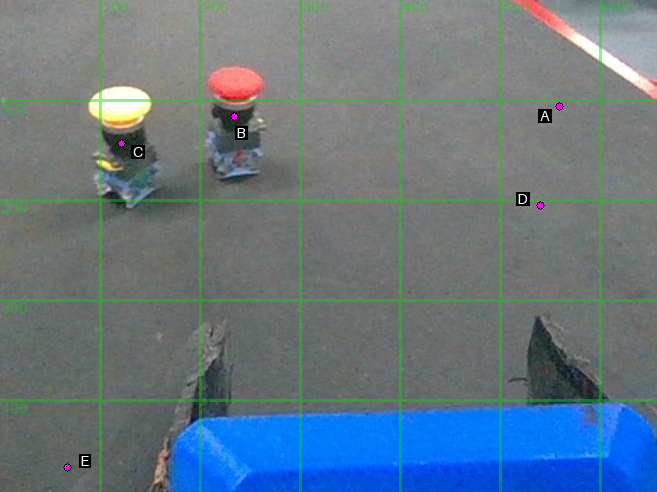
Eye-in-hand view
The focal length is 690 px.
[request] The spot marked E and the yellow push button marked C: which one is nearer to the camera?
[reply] The spot marked E
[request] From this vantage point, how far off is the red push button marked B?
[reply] 49.0 cm
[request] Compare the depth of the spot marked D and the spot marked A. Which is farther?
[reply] The spot marked A
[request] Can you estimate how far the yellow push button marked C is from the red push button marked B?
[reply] 8.2 cm
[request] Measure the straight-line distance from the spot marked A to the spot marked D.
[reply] 18.2 cm
